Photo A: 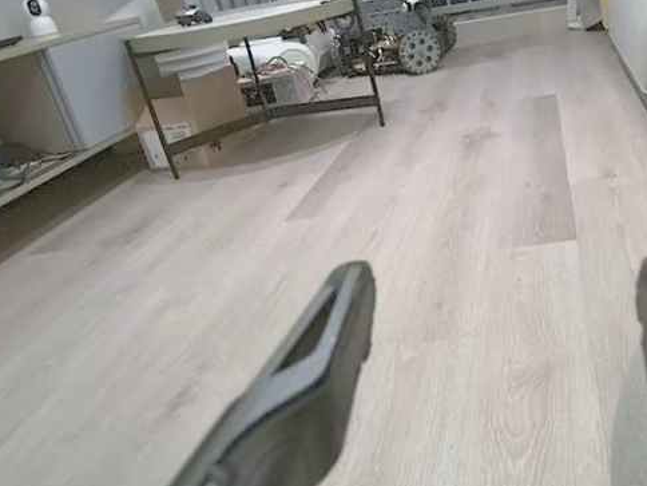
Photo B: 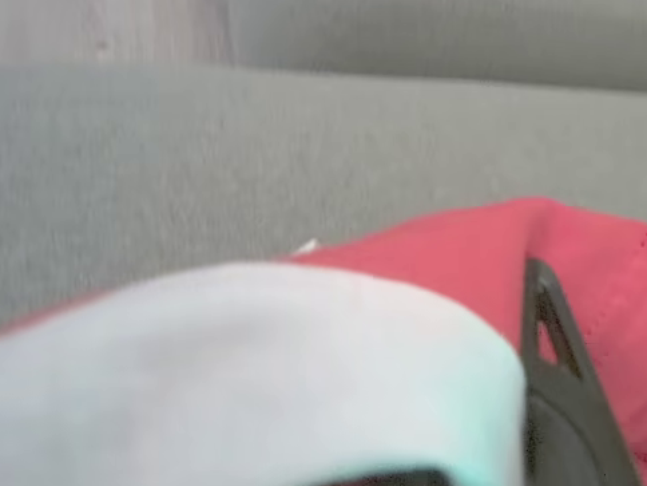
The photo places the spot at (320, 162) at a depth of 1 ft.
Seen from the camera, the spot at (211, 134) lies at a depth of 1 ft.
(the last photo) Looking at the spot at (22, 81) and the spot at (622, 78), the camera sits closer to the spot at (22, 81).
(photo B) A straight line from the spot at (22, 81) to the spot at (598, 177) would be 1 ft long.
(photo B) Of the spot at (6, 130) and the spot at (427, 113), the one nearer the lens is the spot at (6, 130).
